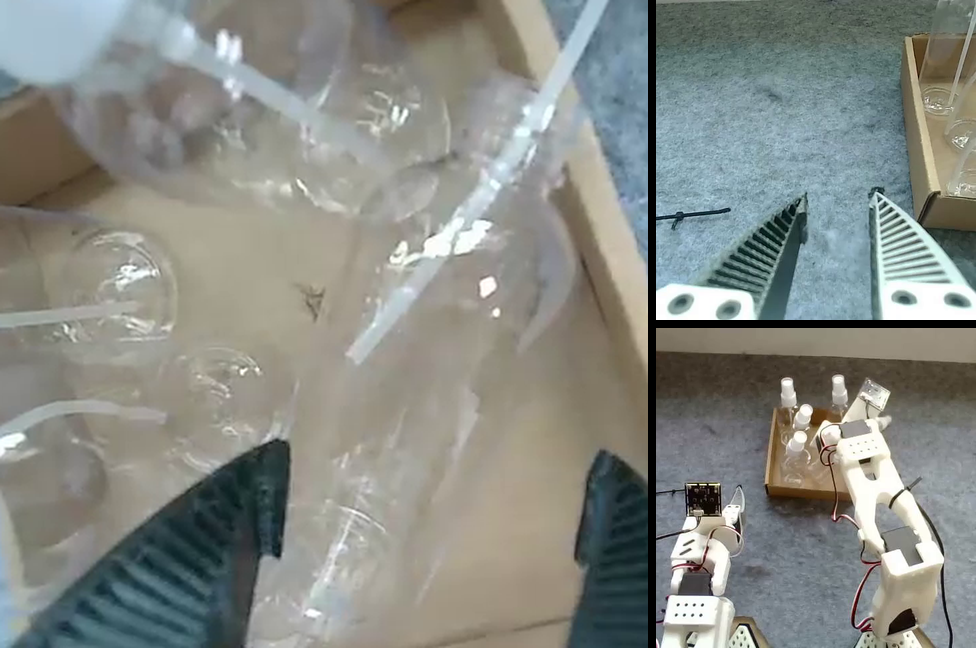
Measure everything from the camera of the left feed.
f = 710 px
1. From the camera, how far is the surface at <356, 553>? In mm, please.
178 millimetres
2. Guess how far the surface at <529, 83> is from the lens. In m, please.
0.118 metres
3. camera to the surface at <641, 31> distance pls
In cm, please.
14.9 centimetres
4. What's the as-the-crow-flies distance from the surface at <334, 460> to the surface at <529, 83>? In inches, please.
4.0 inches
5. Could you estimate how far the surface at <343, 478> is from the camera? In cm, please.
17.8 centimetres
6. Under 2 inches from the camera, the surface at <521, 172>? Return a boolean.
False
